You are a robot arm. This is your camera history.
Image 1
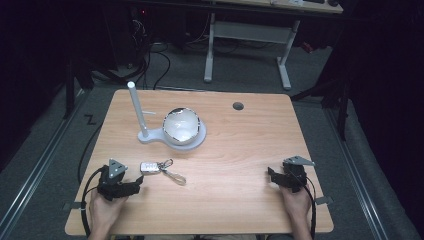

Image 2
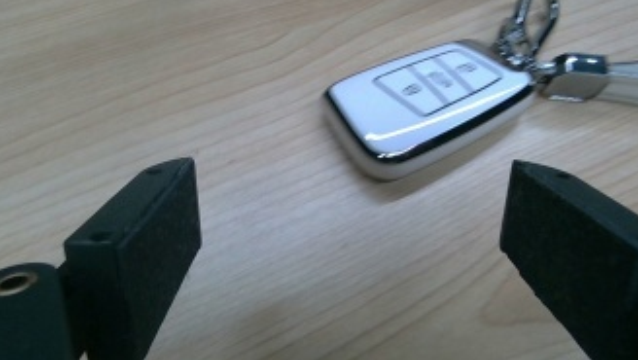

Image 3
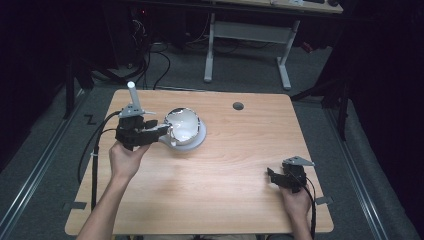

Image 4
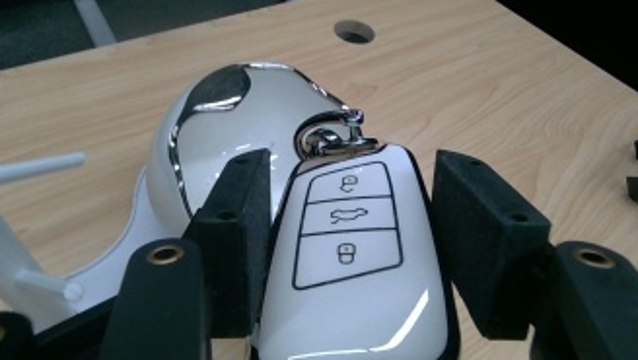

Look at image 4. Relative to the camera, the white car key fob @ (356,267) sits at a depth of 8.9 cm.
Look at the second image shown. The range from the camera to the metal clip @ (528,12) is 17.6 cm.
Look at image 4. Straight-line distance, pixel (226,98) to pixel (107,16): 161.2 cm.
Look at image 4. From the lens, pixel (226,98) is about 22.5 cm away.
